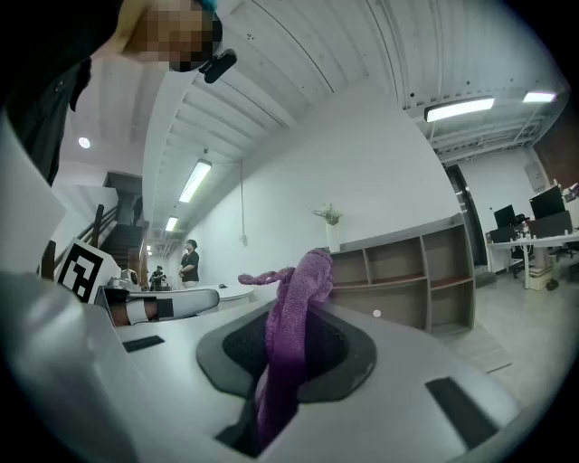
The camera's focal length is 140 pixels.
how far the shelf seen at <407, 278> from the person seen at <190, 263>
2692 mm
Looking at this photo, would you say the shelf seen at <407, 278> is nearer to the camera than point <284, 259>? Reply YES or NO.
YES
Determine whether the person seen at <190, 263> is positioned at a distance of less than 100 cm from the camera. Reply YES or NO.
NO
